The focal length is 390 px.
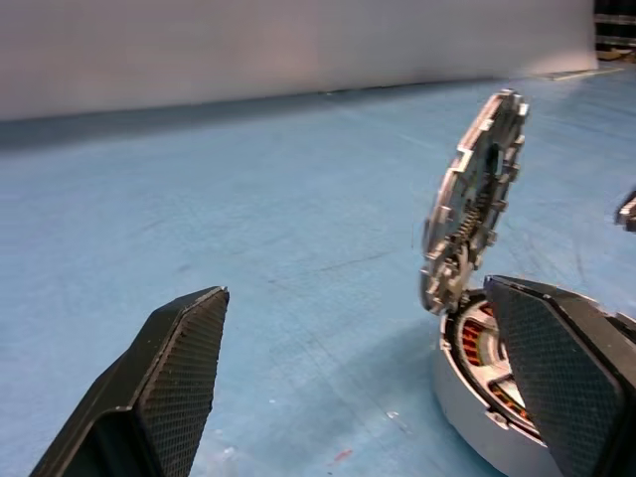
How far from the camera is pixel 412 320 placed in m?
0.209

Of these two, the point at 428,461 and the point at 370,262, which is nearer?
the point at 428,461

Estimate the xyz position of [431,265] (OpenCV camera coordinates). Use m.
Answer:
(0.039, 0.006, 0.133)

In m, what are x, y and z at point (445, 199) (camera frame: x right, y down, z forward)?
(0.040, -0.015, 0.122)

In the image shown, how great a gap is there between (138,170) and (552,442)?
0.364 m

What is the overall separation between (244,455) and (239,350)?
0.166 ft

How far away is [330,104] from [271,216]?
0.348 metres

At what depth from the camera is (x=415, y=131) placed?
1.608ft

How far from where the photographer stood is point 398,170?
0.379 meters

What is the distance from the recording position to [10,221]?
272mm

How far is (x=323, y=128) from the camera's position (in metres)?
0.476

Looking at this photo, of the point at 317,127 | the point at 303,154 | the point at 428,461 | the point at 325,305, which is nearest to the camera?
the point at 428,461

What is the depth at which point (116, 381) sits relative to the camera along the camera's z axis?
6.5cm

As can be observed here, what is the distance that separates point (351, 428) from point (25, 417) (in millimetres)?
130

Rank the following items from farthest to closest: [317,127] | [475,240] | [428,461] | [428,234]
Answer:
1. [317,127]
2. [475,240]
3. [428,461]
4. [428,234]

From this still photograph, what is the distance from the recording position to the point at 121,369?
0.221 feet

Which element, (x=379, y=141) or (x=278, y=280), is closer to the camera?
(x=278, y=280)

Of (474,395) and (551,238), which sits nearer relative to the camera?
(474,395)

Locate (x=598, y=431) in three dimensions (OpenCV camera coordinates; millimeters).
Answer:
(46, 30, 63)

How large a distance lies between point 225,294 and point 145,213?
21.7 cm

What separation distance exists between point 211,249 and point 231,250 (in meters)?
0.013

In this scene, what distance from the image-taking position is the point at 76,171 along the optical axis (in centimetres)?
34.4

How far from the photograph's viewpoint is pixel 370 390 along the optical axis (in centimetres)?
17.3
